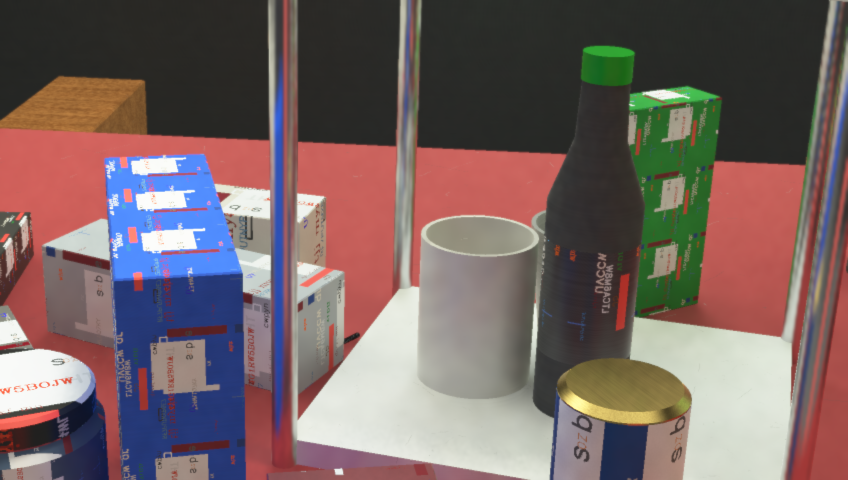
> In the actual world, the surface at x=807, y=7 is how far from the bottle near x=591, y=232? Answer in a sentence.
My estimate is 286.0 centimetres.
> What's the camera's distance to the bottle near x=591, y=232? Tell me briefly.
Roughly 77.4 centimetres from the viewpoint.
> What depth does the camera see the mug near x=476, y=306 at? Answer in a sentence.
The depth is 82.2 centimetres.
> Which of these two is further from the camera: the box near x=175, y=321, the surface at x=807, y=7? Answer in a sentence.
I think the surface at x=807, y=7.
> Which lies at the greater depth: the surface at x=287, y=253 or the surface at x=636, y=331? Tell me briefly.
Probably the surface at x=636, y=331.
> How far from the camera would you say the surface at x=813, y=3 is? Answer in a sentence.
It's 341.4 centimetres away.
